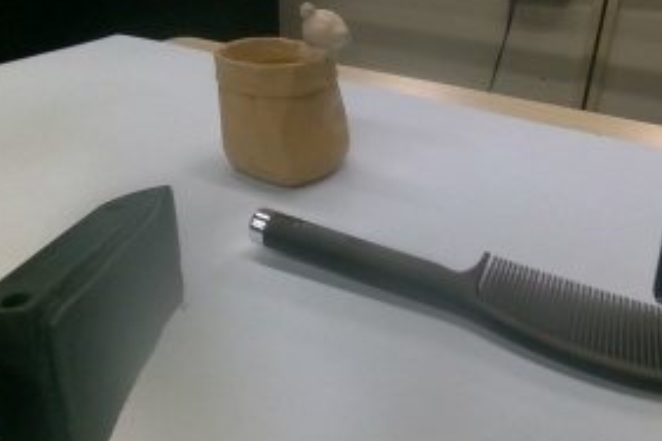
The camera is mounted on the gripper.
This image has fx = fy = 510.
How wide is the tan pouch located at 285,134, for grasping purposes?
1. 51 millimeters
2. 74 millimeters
2
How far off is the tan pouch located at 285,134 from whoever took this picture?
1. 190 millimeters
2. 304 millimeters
2
